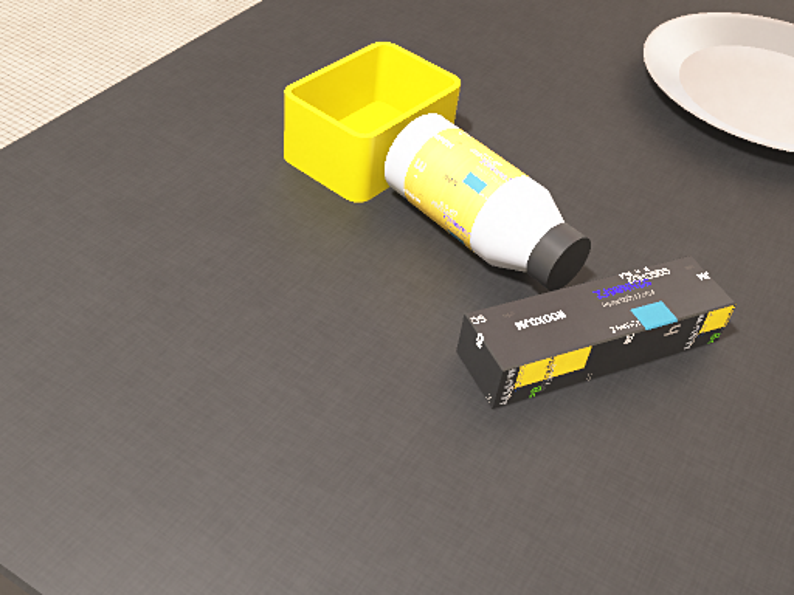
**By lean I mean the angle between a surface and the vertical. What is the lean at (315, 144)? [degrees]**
0 deg

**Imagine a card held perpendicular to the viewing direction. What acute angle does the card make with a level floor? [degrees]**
46 deg

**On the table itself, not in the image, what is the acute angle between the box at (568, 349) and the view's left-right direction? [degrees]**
24 deg

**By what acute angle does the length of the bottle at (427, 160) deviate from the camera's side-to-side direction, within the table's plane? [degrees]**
49 deg

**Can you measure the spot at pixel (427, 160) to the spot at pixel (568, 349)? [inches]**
4.9 inches

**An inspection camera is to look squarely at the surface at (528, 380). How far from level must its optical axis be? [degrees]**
0 deg

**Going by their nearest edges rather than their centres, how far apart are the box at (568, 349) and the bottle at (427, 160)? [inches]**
0.4 inches

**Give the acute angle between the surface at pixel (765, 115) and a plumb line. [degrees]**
90 deg

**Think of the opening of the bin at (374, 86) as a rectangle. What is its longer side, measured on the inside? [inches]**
3.0 inches

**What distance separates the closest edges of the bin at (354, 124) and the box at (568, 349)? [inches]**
4.4 inches

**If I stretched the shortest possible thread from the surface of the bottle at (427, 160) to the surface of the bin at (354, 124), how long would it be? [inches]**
0.2 inches

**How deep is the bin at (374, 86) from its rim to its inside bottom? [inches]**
1.5 inches

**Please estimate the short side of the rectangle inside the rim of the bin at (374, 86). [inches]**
2.1 inches

